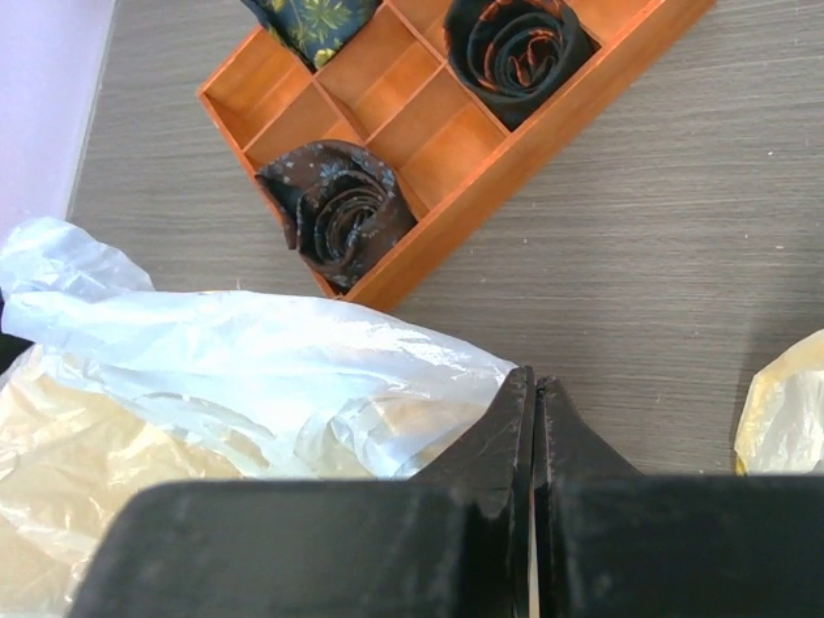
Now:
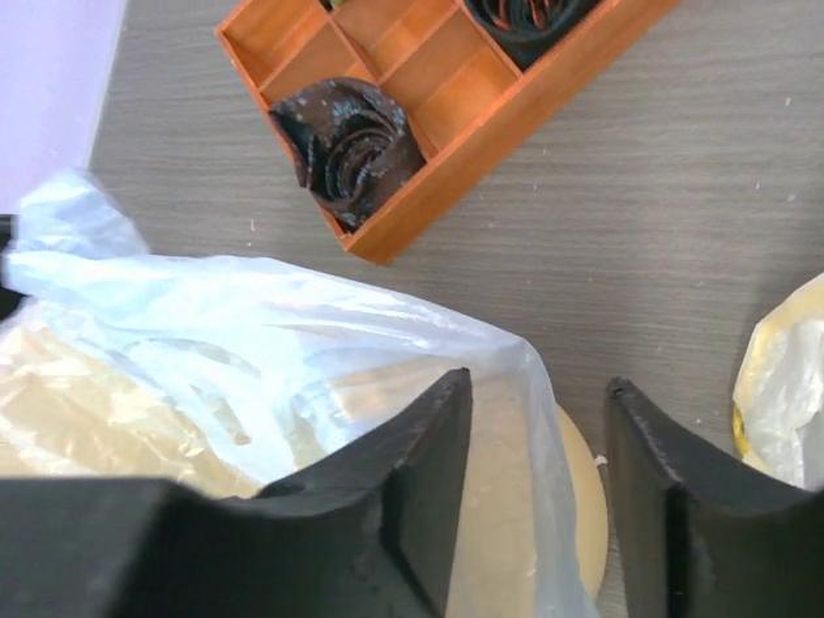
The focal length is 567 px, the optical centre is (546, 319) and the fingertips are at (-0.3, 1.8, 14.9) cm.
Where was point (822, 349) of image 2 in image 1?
[820, 398]
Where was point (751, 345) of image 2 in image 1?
[750, 396]
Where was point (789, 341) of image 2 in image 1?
[787, 391]
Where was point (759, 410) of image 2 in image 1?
[761, 460]
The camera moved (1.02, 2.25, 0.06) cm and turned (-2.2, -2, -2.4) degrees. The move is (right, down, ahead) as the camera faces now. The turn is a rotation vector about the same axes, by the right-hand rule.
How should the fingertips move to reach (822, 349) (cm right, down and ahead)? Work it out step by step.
In image 1: (820, 398)
Lens distortion: small
With the camera's turn undone = (820, 398) rotated by (2.2, 2, 2.4) degrees = (840, 389)
Disparity in y = 389 - 349 = 40 px
Pixels from centre = 389 - 319 = 70 px
Depth = (focal length * move down - pixels from centre * move ahead) / disparity = (567 * 2.25 - 70 * 0.06) / 40 = (1275.75 - 4.2) / 40 = 1271.55 / 40 = 31.8 cm
Right of the camera = (x - centre x) * depth / focal length = (822 - 546) * 31.8 / 567 = 15.5 cm
Down from the camera = (y - centre y) * depth / focal length = (349 - 319) * 31.8 / 567 = 1.7 cm
From the fingertips = (right, down, depth) - fingertips = (15.5, 1.7, 31.8) - (-0.3, 1.8, 14.9) = (15.8, -0.1, 16.9) cm
Between the fingers? no
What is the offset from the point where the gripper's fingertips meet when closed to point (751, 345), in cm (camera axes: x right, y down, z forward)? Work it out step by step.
In image 1: (750, 396)
Lens distortion: small
With the camera's turn undone = (750, 396) rotated by (2.2, 2, 2.4) degrees = (769, 384)
Disparity in y = 384 - 345 = 39 px
Pixels from centre = 384 - 319 = 65 px
Depth = (focal length * move down - pixels from centre * move ahead) / disparity = (567 * 2.25 - 65 * 0.06) / 39 = (1275.75 - 3.9) / 39 = 1271.85 / 39 = 32.6 cm
Right of the camera = (x - centre x) * depth / focal length = (751 - 546) * 32.6 / 567 = 11.8 cm
Down from the camera = (y - centre y) * depth / focal length = (345 - 319) * 32.6 / 567 = 1.5 cm
From the fingertips = (right, down, depth) - fingertips = (11.8, 1.5, 32.6) - (-0.3, 1.8, 14.9) = (12.1, -0.3, 17.7) cm
Between the fingers? no
